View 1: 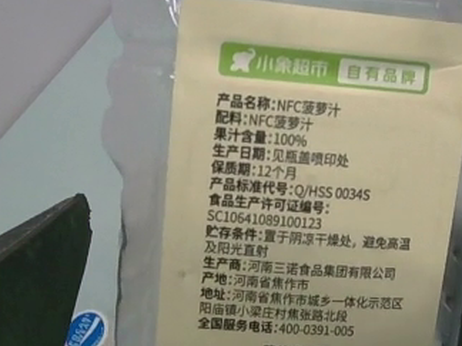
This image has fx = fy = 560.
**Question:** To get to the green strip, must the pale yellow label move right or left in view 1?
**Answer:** Left.

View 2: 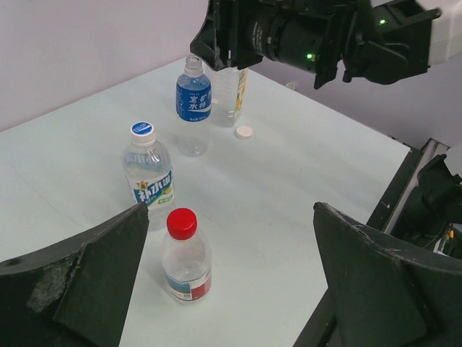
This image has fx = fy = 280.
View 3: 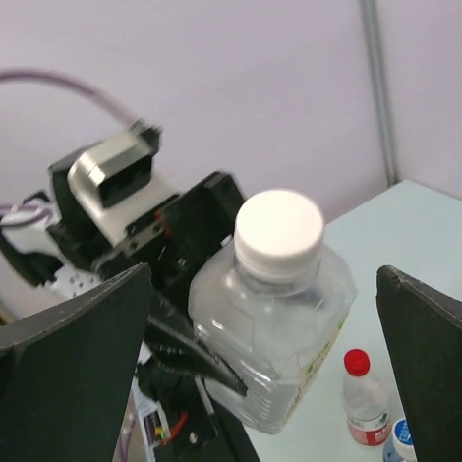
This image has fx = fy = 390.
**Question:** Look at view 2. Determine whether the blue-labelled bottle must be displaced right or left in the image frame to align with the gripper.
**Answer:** Right.

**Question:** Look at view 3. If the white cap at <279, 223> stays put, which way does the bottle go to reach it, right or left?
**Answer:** Left.

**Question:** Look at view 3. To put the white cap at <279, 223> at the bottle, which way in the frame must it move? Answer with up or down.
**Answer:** Down.

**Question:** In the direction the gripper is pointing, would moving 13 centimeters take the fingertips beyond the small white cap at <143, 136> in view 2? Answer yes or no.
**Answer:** No.

